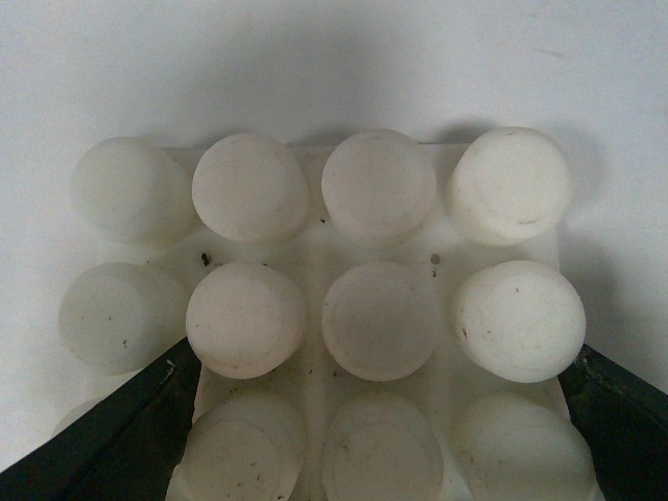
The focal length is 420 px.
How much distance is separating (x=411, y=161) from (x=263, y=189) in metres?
0.03

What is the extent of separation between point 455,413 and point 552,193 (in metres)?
0.06

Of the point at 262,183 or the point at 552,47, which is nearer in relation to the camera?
the point at 262,183

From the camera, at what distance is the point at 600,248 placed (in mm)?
105

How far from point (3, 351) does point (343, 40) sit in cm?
12.9

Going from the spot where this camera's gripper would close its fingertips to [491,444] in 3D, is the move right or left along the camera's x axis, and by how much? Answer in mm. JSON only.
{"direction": "right", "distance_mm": 24}

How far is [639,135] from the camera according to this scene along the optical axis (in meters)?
0.11

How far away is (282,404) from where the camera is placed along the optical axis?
0.09m

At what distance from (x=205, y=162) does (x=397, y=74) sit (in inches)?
2.32

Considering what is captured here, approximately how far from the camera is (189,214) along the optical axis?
0.342ft

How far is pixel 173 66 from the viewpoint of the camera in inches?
4.73

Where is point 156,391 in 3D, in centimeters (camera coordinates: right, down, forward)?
(-3.4, 2.6, 7.8)

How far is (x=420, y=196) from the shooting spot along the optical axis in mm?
88

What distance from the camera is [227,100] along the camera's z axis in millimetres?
118

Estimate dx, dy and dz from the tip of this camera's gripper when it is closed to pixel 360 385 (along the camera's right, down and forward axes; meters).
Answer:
(-0.001, 0.009, 0.001)

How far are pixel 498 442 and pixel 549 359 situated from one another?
0.02 meters

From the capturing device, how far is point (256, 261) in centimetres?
10.5

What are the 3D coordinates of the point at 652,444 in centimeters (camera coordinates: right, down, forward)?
(5.6, 3.3, 7.2)

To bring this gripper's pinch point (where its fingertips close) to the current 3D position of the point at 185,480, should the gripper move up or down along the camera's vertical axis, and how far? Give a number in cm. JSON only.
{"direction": "down", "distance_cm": 2.3}

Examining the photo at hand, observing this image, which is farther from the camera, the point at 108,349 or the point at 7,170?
the point at 7,170

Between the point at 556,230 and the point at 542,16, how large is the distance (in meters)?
0.06

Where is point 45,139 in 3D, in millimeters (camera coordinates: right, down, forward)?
(-85, -34, 121)

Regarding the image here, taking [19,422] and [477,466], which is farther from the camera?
[19,422]

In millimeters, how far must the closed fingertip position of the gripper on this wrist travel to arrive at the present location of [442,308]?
21

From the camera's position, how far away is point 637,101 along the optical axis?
108 millimetres
